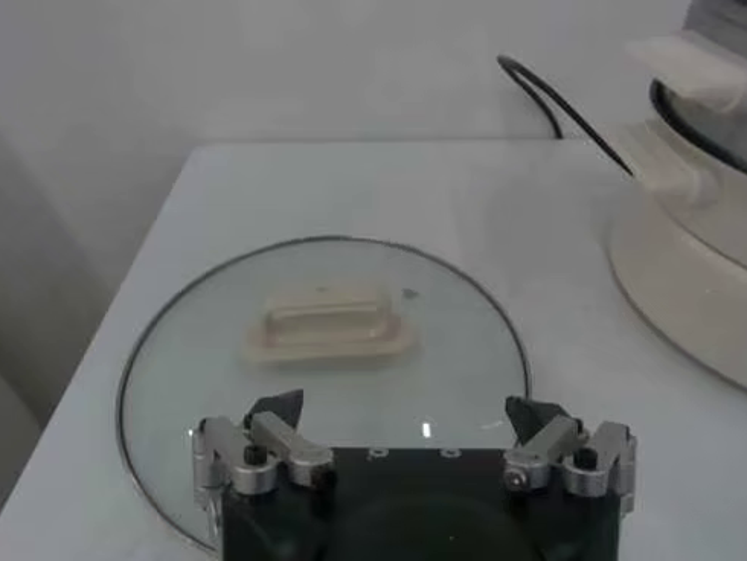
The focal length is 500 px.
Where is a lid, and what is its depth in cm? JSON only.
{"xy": [418, 397], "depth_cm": 32.3}
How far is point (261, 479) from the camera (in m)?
0.14
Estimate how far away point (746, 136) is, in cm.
27.8
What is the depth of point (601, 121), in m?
0.60
